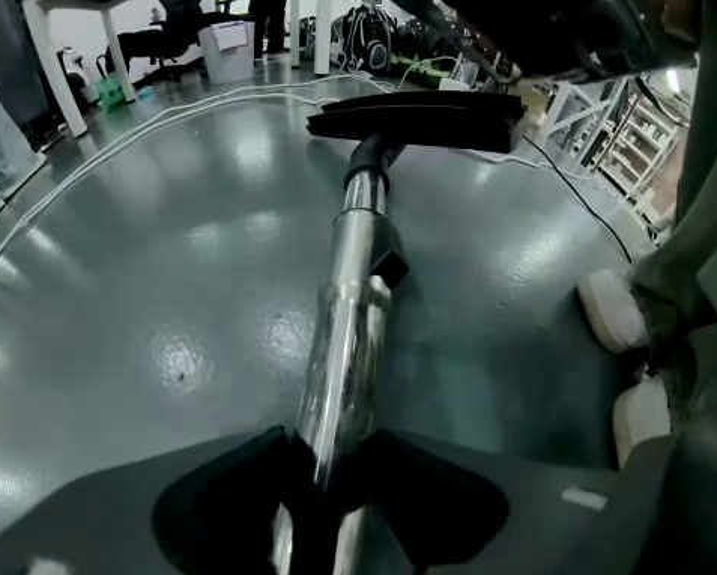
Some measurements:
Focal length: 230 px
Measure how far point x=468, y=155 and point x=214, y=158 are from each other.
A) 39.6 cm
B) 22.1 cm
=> A)
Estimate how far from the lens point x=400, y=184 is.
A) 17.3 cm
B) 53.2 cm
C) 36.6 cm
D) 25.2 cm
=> D)
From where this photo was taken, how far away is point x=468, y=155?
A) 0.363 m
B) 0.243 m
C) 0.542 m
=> A)
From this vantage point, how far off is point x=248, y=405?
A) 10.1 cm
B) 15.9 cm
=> A)
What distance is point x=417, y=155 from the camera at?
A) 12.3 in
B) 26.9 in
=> A)
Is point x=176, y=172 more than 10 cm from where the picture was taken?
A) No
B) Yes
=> B)
